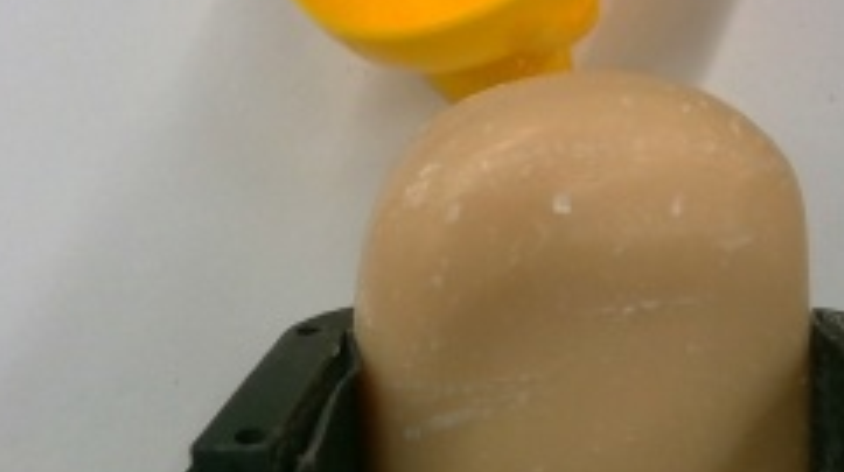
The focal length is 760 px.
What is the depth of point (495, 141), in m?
0.080
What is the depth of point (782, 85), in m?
0.185
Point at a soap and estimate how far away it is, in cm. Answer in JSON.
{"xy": [583, 298], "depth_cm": 7.9}
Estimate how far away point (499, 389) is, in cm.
8.1
